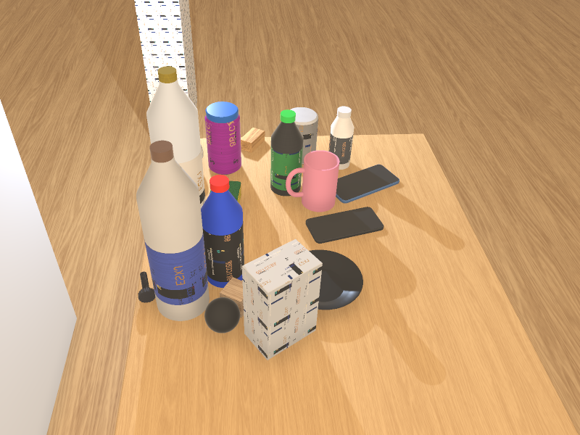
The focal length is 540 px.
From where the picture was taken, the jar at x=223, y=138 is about 1.132 metres away.
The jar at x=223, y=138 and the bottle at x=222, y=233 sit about 0.330 metres from each other.
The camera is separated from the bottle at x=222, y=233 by 0.865 metres.
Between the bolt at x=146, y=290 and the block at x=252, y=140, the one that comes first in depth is the bolt.
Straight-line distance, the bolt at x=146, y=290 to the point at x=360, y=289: 0.361 metres.
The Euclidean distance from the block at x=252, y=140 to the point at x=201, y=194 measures 0.270 metres.
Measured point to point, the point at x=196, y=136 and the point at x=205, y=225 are 0.183 metres apart.
